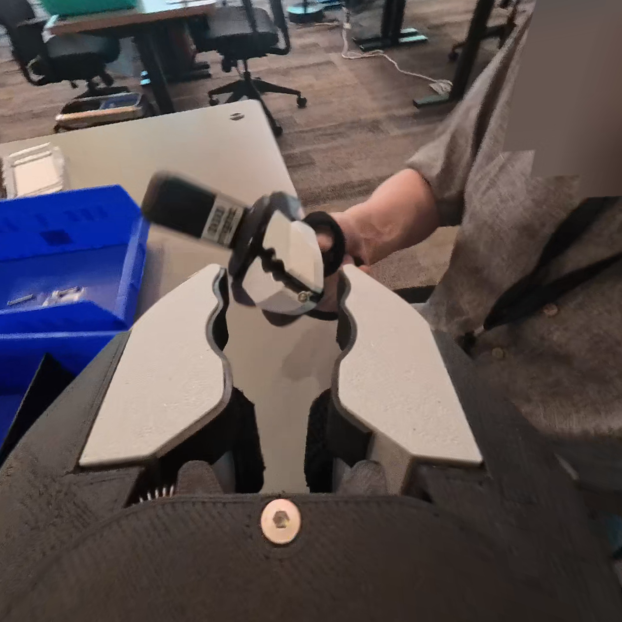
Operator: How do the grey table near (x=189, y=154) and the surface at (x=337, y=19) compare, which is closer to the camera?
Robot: The grey table near (x=189, y=154)
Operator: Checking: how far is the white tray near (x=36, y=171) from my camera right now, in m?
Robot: 0.634 meters
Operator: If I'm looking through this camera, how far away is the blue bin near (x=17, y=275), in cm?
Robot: 48.3 centimeters
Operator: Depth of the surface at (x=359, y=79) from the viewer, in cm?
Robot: 239.7 centimeters
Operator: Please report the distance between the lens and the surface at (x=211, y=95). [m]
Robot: 2.121 meters
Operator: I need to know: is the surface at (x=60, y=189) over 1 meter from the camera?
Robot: No
